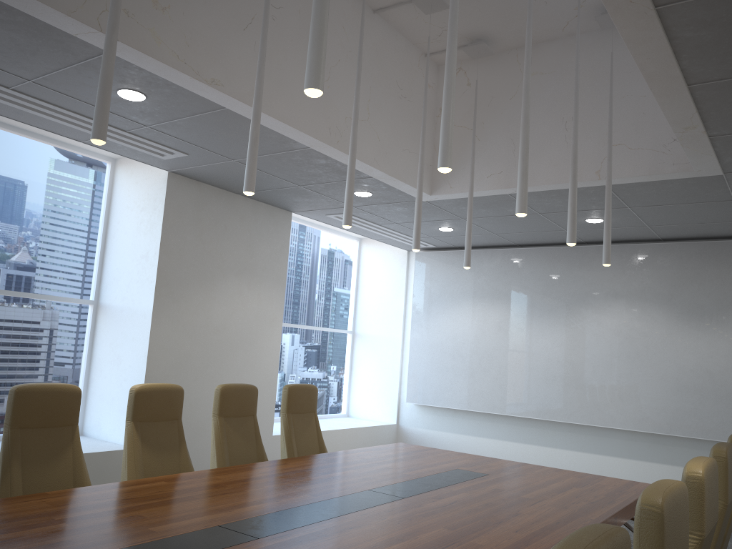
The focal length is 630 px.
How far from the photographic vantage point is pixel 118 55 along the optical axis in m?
4.03

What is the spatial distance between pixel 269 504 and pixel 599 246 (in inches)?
268

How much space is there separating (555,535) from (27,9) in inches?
157

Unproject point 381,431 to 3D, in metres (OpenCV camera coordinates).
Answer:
(0.24, 2.49, 10.08)

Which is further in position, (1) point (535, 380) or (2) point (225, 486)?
(1) point (535, 380)

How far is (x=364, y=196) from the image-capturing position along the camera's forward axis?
729cm

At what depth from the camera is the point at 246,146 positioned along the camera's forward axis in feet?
18.9

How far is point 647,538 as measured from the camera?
67.6 inches

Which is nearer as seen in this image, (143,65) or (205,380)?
(143,65)

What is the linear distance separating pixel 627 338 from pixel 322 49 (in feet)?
24.1

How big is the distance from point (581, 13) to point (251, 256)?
4472 millimetres

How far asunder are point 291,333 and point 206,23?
6.11 meters

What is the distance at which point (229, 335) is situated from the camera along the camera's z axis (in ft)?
24.5

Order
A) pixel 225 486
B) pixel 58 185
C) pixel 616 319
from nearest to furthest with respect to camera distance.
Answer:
pixel 225 486 < pixel 58 185 < pixel 616 319

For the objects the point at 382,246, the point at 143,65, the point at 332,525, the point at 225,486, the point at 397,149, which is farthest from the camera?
the point at 382,246

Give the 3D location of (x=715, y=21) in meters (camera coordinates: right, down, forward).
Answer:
(1.76, -1.27, 3.19)

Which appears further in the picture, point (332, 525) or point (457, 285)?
point (457, 285)

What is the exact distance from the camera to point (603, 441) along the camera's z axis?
28.2ft

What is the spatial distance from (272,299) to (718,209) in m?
5.21

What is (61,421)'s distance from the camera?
3.91 metres

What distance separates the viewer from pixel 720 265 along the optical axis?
7.92m

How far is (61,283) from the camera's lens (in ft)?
22.6

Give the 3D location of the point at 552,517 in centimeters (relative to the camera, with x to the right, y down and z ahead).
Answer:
(104, 136, 354)
